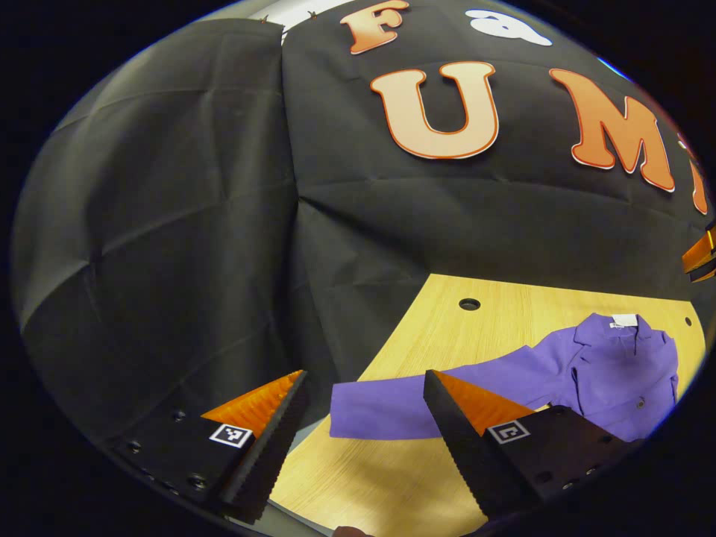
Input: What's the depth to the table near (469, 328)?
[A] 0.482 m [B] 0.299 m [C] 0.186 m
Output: [A] 0.482 m
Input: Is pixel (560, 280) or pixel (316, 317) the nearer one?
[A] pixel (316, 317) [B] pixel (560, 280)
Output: [B] pixel (560, 280)
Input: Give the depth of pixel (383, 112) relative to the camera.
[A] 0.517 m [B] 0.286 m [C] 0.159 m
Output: [A] 0.517 m
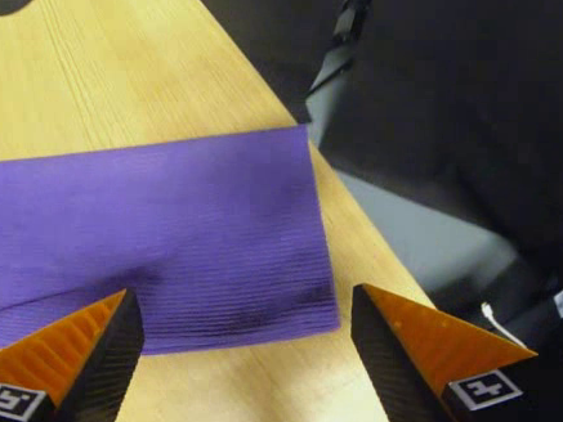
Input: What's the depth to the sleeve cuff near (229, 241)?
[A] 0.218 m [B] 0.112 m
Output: [A] 0.218 m
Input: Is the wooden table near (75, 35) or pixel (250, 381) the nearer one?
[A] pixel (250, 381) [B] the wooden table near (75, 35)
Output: [A] pixel (250, 381)
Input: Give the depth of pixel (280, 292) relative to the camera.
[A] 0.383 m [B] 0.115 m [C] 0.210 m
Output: [C] 0.210 m
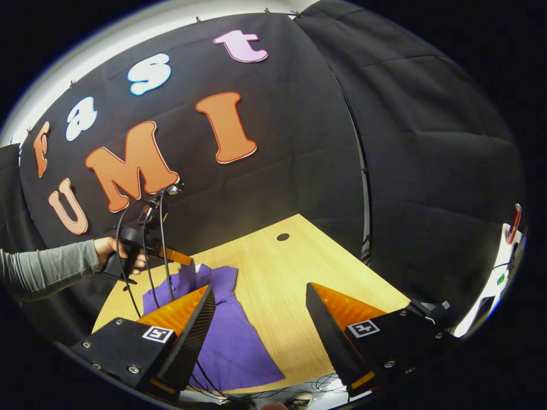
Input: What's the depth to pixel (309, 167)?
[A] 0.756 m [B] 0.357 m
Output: [A] 0.756 m
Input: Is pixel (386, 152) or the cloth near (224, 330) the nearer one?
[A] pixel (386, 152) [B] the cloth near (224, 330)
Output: [B] the cloth near (224, 330)
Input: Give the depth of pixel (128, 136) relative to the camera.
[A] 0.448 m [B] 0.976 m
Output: [A] 0.448 m
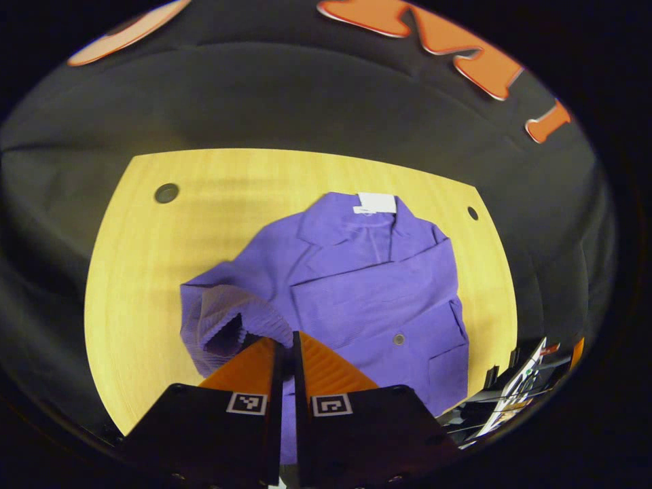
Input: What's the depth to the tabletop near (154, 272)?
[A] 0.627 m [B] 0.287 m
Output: [B] 0.287 m
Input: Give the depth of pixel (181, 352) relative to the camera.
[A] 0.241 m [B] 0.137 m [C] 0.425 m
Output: [A] 0.241 m
